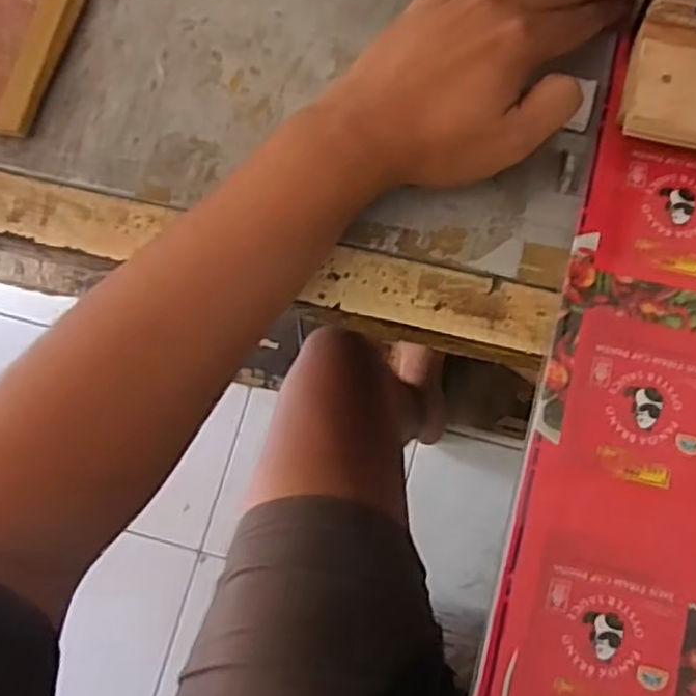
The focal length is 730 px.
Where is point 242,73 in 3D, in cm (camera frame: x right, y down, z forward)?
(-5.7, -15.1, 41.4)

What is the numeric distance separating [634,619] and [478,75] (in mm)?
261

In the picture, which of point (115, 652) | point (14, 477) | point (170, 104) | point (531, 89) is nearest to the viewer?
point (14, 477)

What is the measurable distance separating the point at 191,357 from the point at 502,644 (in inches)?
7.71

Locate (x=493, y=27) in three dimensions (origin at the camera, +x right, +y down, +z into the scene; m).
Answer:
(0.068, -0.149, 0.344)

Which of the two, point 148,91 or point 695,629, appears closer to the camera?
point 695,629

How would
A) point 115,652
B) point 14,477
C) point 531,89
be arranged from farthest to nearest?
point 115,652
point 531,89
point 14,477

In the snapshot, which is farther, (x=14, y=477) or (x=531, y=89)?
(x=531, y=89)

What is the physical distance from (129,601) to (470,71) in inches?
44.33

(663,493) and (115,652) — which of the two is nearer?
(663,493)

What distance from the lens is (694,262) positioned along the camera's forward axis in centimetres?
36.3

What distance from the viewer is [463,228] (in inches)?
14.96

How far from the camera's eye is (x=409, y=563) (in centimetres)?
65.2

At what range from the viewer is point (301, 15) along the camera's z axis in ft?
1.378

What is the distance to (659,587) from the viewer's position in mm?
328

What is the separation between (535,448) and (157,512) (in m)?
0.986

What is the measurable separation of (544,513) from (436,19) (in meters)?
0.242

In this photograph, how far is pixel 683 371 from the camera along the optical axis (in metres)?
0.348

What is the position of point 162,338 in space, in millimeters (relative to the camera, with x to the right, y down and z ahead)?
(-84, -4, 339)

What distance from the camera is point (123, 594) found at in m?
1.226

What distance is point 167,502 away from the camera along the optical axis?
4.043ft

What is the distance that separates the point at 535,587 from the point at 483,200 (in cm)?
19.6

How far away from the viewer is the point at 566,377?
0.352 m
